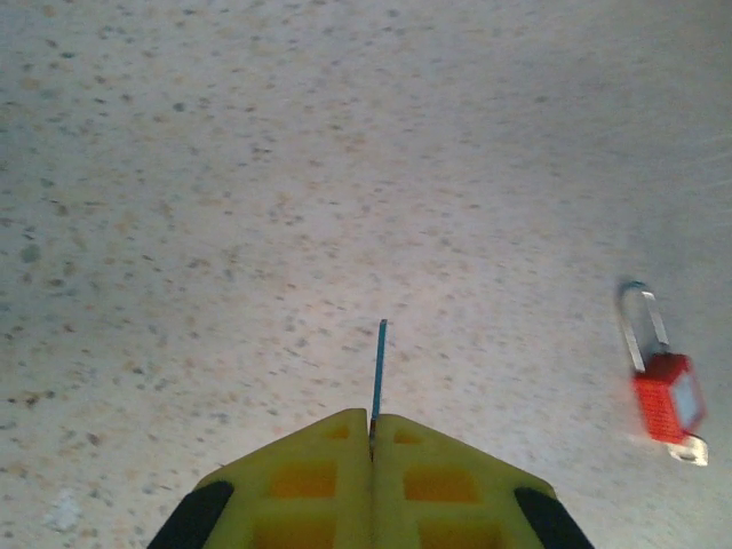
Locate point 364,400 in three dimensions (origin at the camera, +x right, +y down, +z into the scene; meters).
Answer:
(-0.001, 0.050, 0.175)

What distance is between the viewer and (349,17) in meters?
0.186

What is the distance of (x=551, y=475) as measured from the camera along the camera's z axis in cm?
23.5

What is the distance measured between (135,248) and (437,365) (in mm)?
129

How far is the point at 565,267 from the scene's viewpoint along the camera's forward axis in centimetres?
25.7

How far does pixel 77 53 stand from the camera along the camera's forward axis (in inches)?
5.12

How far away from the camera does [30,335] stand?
0.390 feet

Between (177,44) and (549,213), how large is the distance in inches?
7.96

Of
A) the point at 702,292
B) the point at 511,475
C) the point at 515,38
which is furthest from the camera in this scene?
the point at 702,292

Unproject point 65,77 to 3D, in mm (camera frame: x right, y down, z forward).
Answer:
(-87, -57, 128)

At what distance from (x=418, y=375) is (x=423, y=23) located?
163mm

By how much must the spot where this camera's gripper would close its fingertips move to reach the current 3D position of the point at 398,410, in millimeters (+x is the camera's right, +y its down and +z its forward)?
(12, 22, 91)

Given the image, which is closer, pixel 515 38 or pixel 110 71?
pixel 110 71

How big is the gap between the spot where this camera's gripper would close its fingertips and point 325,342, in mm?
77

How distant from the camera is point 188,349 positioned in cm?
14.1

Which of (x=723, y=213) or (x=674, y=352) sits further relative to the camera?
(x=723, y=213)

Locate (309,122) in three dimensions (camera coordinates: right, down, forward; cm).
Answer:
(-2.2, -5.8, 17.2)

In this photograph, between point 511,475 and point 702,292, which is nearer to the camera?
point 511,475

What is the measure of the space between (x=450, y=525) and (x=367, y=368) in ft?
0.395

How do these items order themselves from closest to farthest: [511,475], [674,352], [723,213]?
[511,475] → [674,352] → [723,213]

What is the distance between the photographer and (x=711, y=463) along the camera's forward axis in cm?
34.4

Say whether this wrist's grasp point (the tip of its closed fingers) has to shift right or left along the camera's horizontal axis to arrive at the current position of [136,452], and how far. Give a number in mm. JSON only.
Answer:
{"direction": "left", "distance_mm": 69}

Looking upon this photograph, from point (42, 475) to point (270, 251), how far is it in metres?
0.091

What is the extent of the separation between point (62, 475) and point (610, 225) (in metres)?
0.307

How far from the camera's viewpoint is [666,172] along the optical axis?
1.117 feet

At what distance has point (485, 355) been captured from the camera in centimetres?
21.5

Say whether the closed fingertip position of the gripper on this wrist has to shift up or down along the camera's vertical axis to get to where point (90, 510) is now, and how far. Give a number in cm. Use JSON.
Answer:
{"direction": "down", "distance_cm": 3.2}
